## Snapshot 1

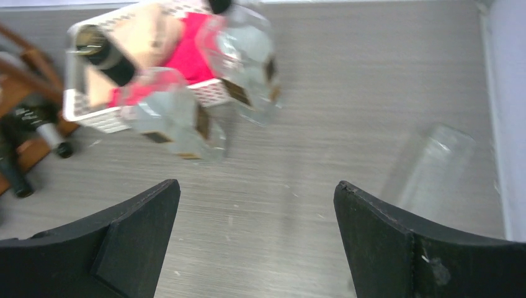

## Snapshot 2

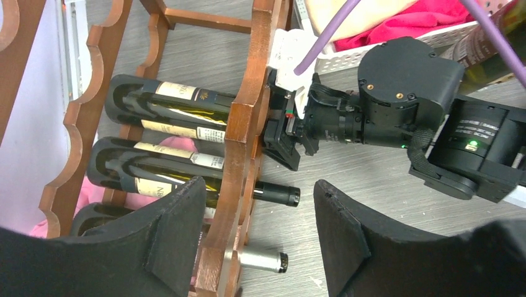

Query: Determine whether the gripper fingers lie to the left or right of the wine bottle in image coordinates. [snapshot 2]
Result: right
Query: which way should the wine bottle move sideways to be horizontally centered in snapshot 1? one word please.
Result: right
